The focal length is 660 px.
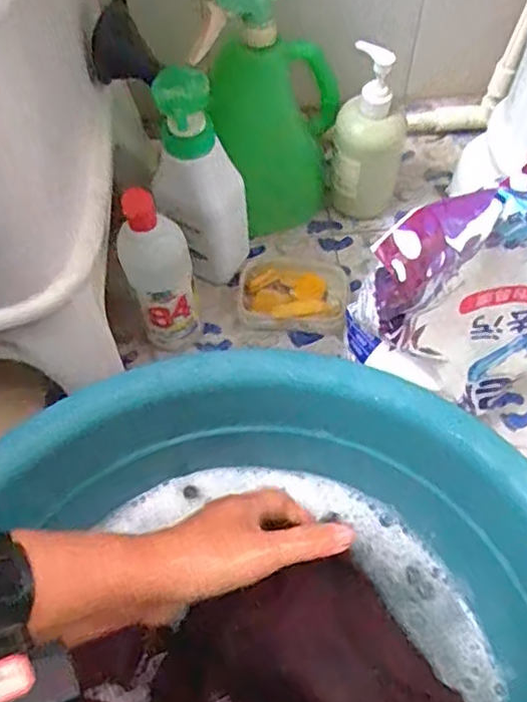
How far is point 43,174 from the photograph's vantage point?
44.4 centimetres

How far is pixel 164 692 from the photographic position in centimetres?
48.6

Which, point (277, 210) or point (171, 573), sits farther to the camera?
point (277, 210)

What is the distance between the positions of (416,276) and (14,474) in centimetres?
31.1

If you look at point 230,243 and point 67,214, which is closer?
point 67,214

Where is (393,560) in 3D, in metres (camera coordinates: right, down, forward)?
(0.109, 0.174, 0.542)

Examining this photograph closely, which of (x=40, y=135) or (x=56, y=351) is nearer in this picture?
(x=40, y=135)

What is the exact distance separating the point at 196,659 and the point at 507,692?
0.24 meters

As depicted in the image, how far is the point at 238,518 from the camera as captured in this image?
1.325ft

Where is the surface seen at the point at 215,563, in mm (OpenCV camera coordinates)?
(-27, 120, 372)

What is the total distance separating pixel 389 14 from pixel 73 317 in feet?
1.60

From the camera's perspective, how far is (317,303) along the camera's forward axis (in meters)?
0.69

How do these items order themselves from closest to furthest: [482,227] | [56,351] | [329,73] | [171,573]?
[171,573], [482,227], [56,351], [329,73]

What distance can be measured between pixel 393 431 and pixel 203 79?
31.7 cm

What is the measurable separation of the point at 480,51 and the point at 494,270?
424 millimetres

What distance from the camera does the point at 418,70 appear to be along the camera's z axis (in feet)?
2.56

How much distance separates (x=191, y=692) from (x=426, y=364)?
1.003 feet

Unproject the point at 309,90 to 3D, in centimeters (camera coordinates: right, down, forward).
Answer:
(5.5, -30.6, 78.0)

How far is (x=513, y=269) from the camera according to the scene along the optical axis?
473 mm

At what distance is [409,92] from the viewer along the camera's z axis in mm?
804

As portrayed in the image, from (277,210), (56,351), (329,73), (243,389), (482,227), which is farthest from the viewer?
(277,210)

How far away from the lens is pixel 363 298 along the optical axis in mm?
525

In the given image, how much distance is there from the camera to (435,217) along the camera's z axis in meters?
0.40
